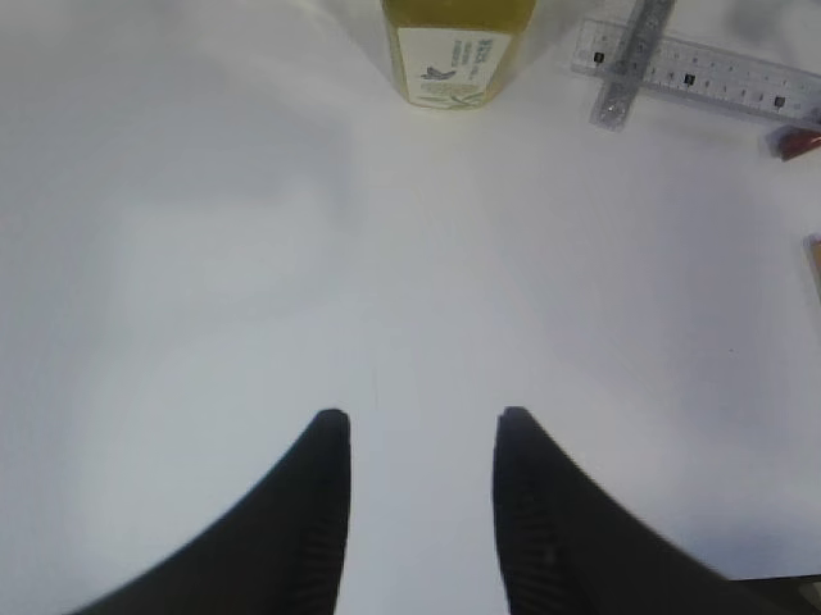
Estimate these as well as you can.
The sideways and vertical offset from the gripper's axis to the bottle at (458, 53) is 16 millimetres right and 69 millimetres up.
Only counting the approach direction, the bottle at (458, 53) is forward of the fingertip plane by 177 millimetres.
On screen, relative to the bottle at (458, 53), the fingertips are lower.
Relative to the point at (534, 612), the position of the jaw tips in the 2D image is higher.
